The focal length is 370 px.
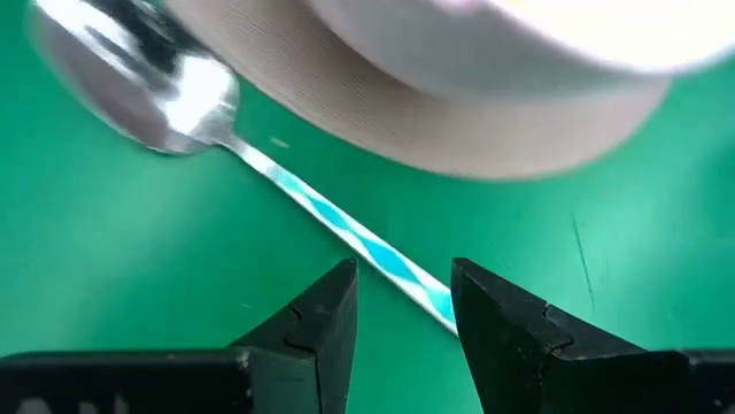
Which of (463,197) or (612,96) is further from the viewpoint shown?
(612,96)

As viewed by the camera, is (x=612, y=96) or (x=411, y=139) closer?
(x=411, y=139)

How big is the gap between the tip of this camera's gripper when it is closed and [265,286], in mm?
65

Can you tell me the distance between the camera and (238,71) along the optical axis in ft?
0.494

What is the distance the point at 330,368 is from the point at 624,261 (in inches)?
8.65

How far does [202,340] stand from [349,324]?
8.1cm

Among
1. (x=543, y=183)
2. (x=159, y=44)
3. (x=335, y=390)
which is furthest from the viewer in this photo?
(x=543, y=183)

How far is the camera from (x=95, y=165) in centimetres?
13.1

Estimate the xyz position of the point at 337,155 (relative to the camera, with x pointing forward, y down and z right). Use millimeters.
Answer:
(162, -24, -15)

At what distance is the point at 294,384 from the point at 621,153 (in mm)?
248

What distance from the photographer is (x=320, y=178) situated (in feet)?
0.522

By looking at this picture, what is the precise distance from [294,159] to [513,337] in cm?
11.4

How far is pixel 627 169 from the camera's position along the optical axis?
22.7 centimetres

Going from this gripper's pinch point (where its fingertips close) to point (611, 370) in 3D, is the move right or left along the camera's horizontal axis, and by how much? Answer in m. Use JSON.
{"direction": "right", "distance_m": 0.019}

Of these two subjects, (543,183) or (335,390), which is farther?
(543,183)

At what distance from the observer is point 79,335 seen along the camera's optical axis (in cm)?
12.5

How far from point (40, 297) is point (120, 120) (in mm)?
66

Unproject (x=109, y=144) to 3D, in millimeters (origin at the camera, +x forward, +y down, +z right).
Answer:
(133, -24, -95)

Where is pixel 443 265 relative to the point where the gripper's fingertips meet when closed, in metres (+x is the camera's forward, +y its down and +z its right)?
(0.067, 0.007, 0.024)

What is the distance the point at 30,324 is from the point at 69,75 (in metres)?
0.086

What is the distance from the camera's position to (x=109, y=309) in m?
0.129

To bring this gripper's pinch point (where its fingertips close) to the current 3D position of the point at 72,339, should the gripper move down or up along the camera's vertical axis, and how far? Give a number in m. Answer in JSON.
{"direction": "down", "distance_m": 0.025}

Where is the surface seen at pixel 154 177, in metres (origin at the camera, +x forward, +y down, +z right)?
(0.137, -0.012, -0.081)

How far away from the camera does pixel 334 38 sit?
0.545 feet

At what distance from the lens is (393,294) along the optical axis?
166 mm

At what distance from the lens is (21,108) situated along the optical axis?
12.5 centimetres

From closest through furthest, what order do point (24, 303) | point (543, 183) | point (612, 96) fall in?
point (24, 303) < point (543, 183) < point (612, 96)
